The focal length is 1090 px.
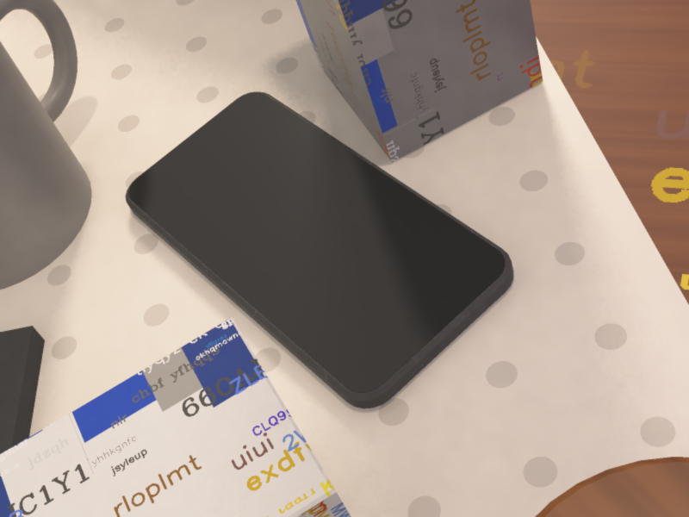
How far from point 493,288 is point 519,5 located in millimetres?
106

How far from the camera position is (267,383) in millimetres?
281

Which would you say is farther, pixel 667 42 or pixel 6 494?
pixel 667 42

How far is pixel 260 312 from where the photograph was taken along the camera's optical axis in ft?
1.250

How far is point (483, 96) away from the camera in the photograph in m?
0.416

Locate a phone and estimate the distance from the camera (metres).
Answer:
(320,246), 0.392 metres

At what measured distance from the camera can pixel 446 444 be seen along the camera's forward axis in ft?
1.116

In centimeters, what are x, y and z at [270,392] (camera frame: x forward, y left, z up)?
(27.9, 1.9, -3.4)

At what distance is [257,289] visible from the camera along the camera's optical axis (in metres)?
0.388

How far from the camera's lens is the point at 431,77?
1.309ft

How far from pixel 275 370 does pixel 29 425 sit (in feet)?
0.297

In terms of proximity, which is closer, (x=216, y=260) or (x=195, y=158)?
(x=216, y=260)

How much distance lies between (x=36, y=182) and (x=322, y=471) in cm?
20.5

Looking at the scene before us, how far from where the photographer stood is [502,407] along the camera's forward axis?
34.3 cm

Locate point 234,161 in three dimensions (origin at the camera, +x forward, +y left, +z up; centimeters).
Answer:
(43.1, 4.3, 3.8)

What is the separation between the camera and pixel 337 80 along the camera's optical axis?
0.441m

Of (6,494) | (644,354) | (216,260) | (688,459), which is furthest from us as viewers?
(216,260)

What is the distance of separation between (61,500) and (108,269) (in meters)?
0.160
